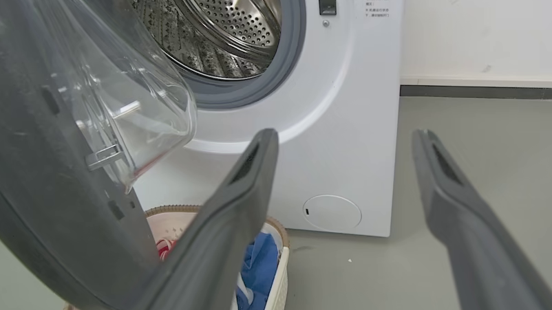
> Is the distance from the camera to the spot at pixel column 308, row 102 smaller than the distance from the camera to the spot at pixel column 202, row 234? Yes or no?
No.
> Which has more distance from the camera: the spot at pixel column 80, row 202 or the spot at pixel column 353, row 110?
The spot at pixel column 353, row 110.
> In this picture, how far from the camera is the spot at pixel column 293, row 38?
462 millimetres.
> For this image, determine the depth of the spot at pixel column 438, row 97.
1059 millimetres.
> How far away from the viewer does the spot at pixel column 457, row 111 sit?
990 millimetres.
